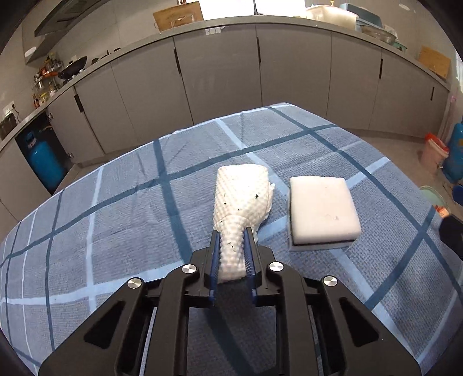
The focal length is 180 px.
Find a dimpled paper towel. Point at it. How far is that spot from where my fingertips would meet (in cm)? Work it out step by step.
Where the fingertips would meet: pixel (229, 236), depth ≈ 13.1 cm
Dimpled paper towel: pixel (243, 187), depth ≈ 14.3 cm
Forward = object depth - fingertip depth = 14.3 - 13.1 = 1.2 cm
Right of the fingertips ≈ 1.1 cm
Down from the fingertips ≈ -3.7 cm
Straight-line distance = sqrt(forward^2 + right^2 + down^2) = sqrt(1.2^2 + 1.1^2 + (-3.7)^2) = 4.0 cm
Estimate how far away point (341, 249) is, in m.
0.12
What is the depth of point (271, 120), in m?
0.27
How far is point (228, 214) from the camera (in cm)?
12.7
